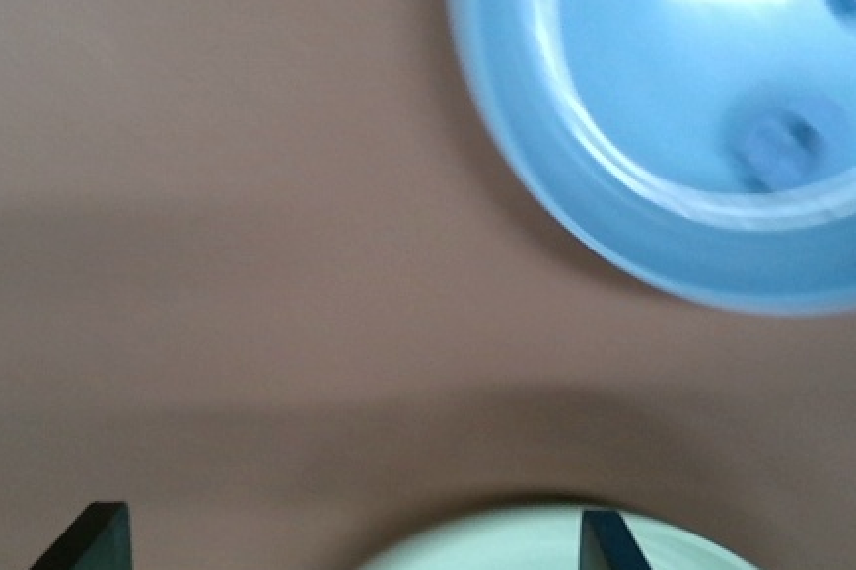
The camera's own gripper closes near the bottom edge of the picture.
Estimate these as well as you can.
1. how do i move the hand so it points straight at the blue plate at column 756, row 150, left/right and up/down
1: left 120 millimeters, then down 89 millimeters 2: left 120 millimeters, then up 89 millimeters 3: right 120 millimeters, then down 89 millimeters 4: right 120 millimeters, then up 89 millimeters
4
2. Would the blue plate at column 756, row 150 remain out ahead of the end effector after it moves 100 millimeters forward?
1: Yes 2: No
2
